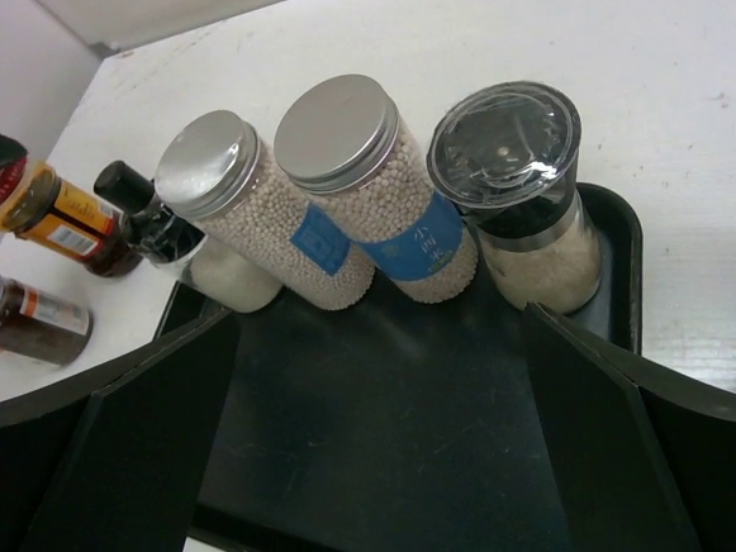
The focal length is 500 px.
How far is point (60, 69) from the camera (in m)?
0.750
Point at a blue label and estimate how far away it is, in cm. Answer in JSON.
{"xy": [318, 238], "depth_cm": 29.5}
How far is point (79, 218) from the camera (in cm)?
42.3
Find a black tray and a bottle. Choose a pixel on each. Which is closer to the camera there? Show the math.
Black tray: at (380, 431), depth ≈ 30.2 cm
Bottle: at (33, 204), depth ≈ 39.0 cm
Depths: 30.2 < 39.0
Answer: black tray
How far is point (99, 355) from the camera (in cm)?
44.0
